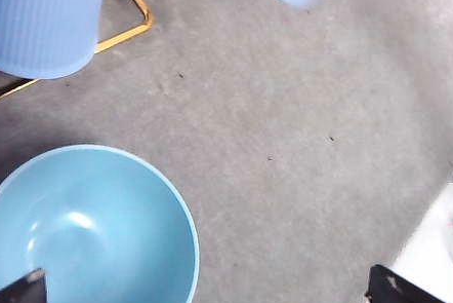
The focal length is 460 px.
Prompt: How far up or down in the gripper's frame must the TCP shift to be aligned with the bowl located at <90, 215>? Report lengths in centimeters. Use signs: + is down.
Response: 5.9

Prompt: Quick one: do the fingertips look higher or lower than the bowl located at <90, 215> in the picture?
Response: lower

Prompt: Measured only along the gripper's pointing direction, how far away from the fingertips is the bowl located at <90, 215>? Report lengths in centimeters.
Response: 16.2

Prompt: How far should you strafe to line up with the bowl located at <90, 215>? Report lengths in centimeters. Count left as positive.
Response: 7.6

